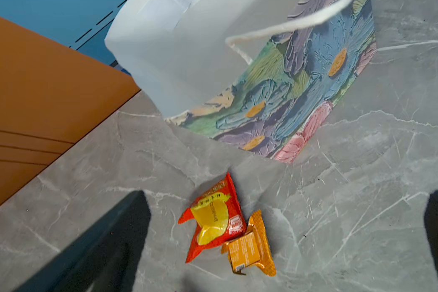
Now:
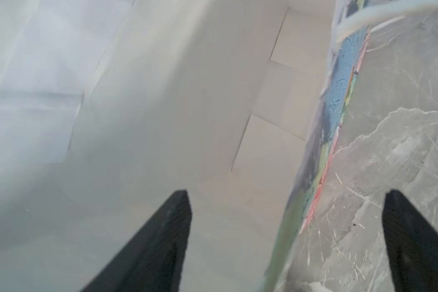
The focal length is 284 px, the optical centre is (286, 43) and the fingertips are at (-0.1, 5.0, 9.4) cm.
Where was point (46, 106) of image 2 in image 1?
[175, 0]
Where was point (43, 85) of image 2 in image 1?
out of view
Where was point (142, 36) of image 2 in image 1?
out of view
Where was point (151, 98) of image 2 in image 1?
[219, 25]
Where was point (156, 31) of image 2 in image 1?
out of view
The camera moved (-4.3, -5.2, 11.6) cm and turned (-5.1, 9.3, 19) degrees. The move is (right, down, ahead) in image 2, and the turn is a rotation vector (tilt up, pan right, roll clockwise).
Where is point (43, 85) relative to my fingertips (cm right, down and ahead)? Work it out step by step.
Same point in image 1: out of view, so can't triangulate
Estimated depth ≈ 14.8 cm
Right of the camera = (x - centre x) * depth / focal length = (43 - 286) * 14.8 / 284 = -12.7 cm
Down from the camera = (y - centre y) * depth / focal length = (85 - 43) * 14.8 / 284 = 2.2 cm
Offset = (right, down, depth) - fingertips = (-12.7, 2.2, 14.8) - (-0.1, 5.0, 9.4) = (-12.6, -2.8, 5.4) cm
Would closing now pinch that exact spot? no
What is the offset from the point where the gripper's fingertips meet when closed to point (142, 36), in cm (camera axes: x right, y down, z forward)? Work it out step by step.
Same point in image 1: out of view, so can't triangulate
Estimated depth ≈ 18.6 cm
Right of the camera = (x - centre x) * depth / focal length = (142 - 286) * 18.6 / 284 = -9.4 cm
Down from the camera = (y - centre y) * depth / focal length = (36 - 43) * 18.6 / 284 = -0.5 cm
Offset = (right, down, depth) - fingertips = (-9.4, -0.5, 18.6) - (-0.1, 5.0, 9.4) = (-9.3, -5.5, 9.2) cm
Would closing now pinch that exact spot? no
